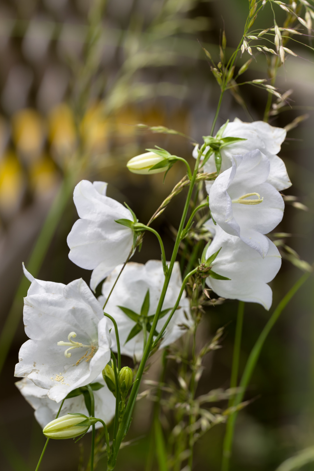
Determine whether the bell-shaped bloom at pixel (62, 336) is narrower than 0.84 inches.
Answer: No.
